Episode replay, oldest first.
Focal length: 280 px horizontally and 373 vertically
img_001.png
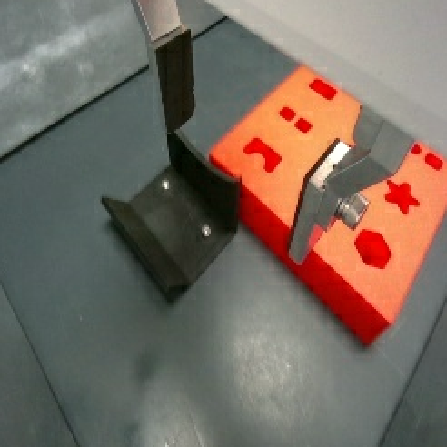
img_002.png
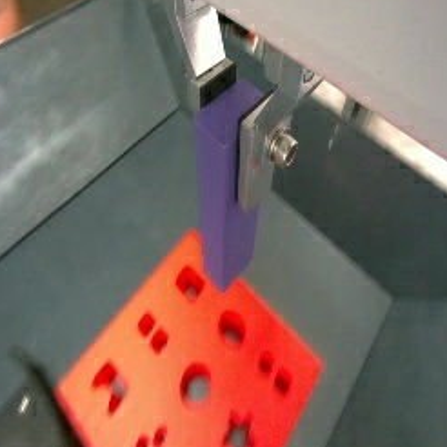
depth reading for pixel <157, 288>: 38.8cm.
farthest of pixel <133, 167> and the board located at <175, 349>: Pixel <133, 167>.
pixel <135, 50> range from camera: 56.1cm.
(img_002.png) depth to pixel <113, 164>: 55.0cm.
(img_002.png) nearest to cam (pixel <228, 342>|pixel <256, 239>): Pixel <228, 342>.
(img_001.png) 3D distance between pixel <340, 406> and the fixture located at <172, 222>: 23.2cm.
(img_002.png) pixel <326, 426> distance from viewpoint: 36.5cm.
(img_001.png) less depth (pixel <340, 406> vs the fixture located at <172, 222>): Pixel <340, 406>.
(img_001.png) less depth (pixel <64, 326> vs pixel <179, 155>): Pixel <64, 326>.
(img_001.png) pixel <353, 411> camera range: 26.4cm.
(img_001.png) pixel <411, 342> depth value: 29.4cm.
